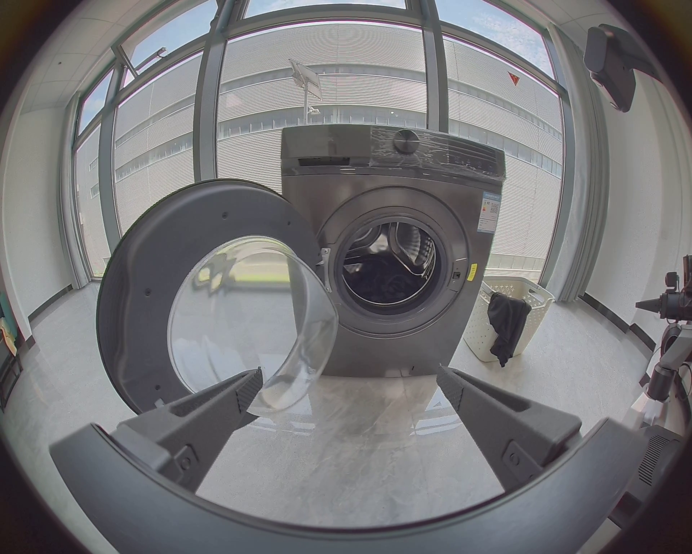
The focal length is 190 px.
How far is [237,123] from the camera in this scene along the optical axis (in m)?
0.925

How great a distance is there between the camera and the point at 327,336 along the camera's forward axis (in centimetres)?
36.5

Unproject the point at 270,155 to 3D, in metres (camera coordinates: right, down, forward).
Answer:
(-0.485, -0.780, 1.027)

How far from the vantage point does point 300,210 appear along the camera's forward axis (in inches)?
17.39

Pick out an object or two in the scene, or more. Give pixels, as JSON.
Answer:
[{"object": "open door", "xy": [208, 295]}]

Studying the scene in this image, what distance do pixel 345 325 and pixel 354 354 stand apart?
13.6 centimetres

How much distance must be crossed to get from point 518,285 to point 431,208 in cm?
85.4

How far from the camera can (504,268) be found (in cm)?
132.6

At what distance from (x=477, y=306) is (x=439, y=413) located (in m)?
0.505

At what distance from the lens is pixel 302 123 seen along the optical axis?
3.108 feet

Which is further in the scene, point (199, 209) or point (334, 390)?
point (334, 390)

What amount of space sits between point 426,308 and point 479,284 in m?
0.186

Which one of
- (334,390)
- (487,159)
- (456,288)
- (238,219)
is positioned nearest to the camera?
(238,219)

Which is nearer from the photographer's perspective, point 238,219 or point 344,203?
point 238,219

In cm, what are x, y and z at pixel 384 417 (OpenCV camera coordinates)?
(13.1, 48.7, 54.1)

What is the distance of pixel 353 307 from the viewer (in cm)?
55.6

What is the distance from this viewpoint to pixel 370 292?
0.653m

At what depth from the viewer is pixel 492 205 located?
40.6 centimetres
